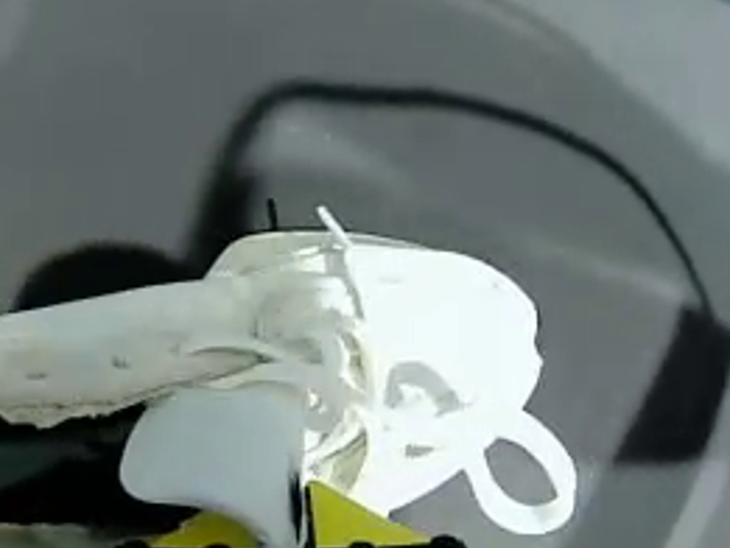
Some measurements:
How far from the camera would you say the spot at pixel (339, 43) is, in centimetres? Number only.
24.2
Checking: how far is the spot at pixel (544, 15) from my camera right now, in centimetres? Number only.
29.5
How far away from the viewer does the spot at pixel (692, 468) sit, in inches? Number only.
14.1
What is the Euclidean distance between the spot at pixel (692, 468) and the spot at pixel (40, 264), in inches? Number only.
16.2
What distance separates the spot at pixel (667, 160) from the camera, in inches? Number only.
13.3
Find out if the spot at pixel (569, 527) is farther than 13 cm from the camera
yes
